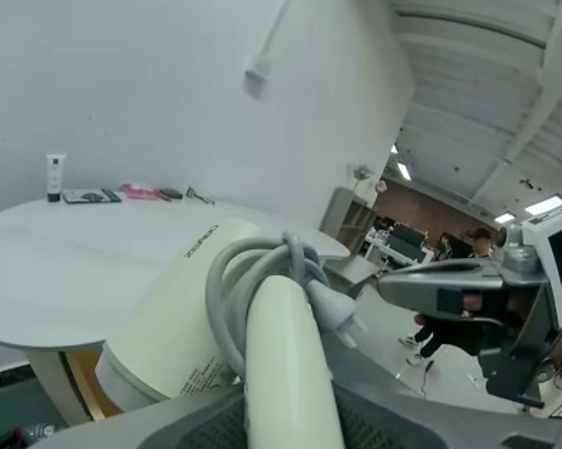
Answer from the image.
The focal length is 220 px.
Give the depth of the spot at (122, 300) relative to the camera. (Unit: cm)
about 21.5 centimetres
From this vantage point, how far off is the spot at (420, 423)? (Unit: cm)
about 4.1 centimetres
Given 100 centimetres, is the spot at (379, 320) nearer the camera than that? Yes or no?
no
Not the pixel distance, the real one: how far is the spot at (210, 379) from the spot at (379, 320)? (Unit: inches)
about 107.9 inches
